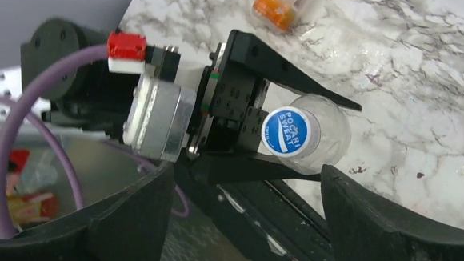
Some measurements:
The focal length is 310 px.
[request] gripper pushed 6.4 cm where it points... still short of the cap located at (290, 129)?
[reply] No.
[request] What about the slim orange bottle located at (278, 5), within 20 cm of the jaw tips?
[reply] No.
[request] In the left-right direction, how far is the cap located at (290, 129) from the fingers? Reply in plain English.
[reply] Probably 2.4 cm to the right.
